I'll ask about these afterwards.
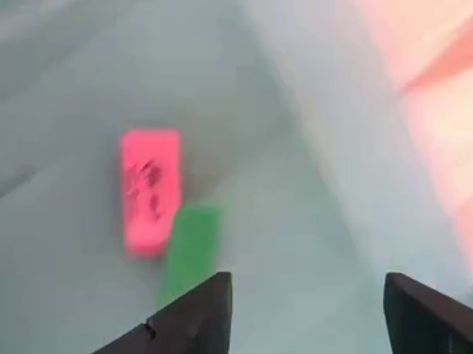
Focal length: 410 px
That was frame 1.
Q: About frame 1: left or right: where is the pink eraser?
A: left
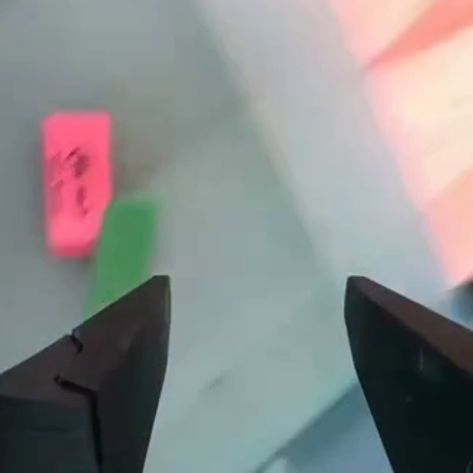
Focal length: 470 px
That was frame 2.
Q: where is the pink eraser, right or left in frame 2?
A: left
